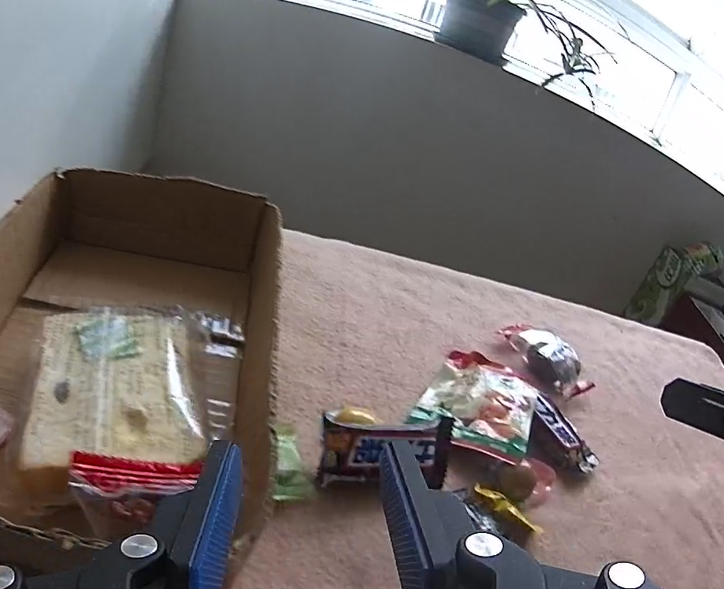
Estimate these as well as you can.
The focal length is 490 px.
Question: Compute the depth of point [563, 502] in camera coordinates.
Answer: 26.9 cm

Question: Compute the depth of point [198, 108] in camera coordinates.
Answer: 73.5 cm

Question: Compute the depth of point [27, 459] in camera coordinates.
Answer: 14.4 cm

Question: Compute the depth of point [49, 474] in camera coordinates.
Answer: 14.6 cm

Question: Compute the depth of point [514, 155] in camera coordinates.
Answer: 84.1 cm

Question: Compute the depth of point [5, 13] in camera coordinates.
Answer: 22.3 cm

